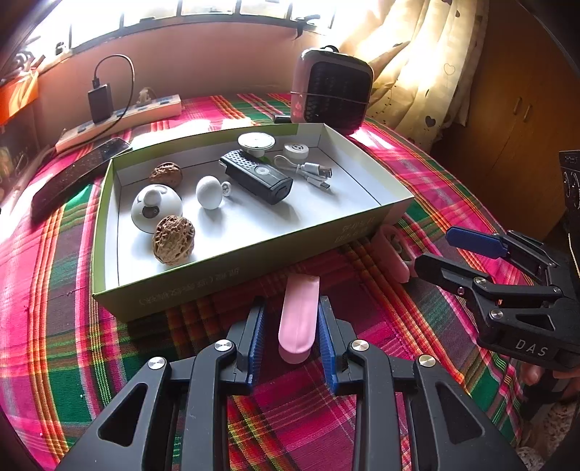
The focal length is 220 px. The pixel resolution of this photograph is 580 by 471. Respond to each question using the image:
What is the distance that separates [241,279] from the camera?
13.0cm

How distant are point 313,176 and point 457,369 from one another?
0.212 m

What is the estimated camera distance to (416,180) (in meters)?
0.273

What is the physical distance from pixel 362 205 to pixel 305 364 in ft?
0.499

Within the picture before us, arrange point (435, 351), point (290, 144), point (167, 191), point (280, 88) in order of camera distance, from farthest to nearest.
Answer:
point (280, 88), point (290, 144), point (167, 191), point (435, 351)

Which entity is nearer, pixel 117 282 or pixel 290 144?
pixel 117 282

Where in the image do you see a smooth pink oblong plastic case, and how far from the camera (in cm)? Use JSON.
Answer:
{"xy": [298, 319], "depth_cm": 10.3}

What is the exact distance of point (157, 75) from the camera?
324mm

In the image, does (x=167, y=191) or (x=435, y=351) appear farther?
(x=167, y=191)

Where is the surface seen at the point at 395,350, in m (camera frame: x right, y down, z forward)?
(0.068, 0.067, 0.121)

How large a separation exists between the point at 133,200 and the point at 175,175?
0.157 ft

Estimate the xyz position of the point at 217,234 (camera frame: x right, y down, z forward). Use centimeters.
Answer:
(-5.2, -0.8, 15.4)

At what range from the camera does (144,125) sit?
26.6cm

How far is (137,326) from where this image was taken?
103 mm

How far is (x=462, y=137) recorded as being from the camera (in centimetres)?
66.4

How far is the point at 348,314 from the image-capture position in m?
0.134

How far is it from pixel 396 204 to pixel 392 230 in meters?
0.021

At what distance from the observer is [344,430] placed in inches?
3.45
